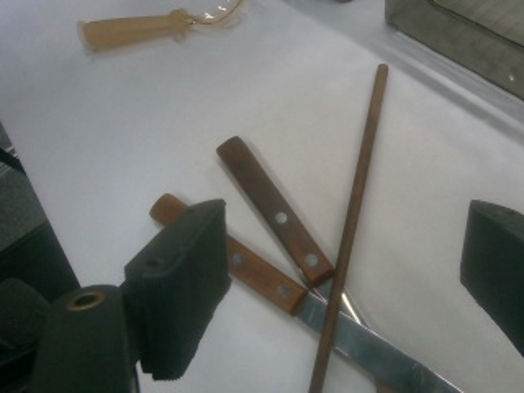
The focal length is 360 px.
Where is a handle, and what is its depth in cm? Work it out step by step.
Position in the image: (252, 180)
Opposite edges: (264, 218), (286, 203)
Size in pixels = √((286 − 264)² + (218 − 203)²) = 27 px
Physical size ≈ 1.3 cm
Distance = focal length × physical size / size in pixels = 360 × 1.3 / 27 = 17.3 cm
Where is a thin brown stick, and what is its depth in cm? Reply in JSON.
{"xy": [326, 343], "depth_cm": 15.4}
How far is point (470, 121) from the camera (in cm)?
20.0
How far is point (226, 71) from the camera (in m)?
0.24
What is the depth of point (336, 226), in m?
0.18
